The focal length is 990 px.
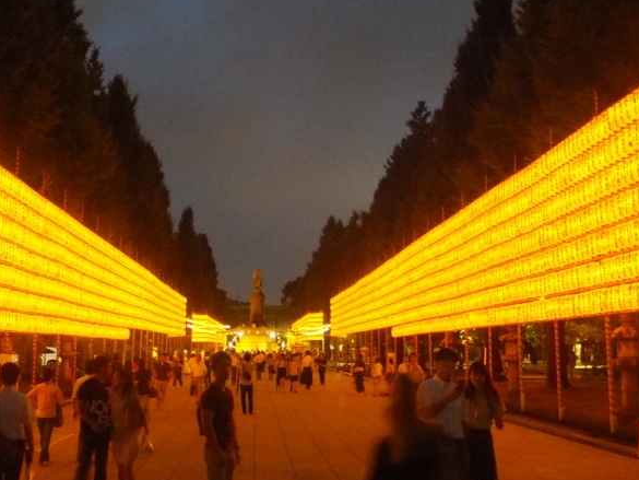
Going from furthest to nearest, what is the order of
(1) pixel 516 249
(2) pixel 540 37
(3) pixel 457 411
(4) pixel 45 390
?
1. (2) pixel 540 37
2. (1) pixel 516 249
3. (4) pixel 45 390
4. (3) pixel 457 411

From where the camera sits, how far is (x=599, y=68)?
27.4 meters

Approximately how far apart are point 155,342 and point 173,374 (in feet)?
68.3

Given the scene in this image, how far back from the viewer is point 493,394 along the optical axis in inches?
375

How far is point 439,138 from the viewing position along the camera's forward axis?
53.2 meters

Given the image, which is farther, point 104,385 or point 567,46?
point 567,46

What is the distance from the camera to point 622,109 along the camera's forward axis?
17910 millimetres

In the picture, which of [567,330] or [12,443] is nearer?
[12,443]

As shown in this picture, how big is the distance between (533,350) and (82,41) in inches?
1660

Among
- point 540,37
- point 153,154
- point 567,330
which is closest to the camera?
point 540,37

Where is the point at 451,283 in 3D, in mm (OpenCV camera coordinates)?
(4368, 1427, 32840)

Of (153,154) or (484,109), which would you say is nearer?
(484,109)

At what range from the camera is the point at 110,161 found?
163 feet

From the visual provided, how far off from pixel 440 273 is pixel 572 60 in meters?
9.53

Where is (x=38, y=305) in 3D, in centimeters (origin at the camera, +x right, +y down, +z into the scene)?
(-805, 187, 2842)

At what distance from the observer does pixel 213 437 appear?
941 centimetres

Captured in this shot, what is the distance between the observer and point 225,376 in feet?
31.6

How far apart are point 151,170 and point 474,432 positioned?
68.0 m

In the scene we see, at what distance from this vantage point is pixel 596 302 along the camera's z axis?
1983 centimetres

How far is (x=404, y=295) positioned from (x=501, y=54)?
11177mm

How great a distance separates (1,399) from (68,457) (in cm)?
878

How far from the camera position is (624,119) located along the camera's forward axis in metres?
17.9

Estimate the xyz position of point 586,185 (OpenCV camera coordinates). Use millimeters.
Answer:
(5394, -1115, 20042)
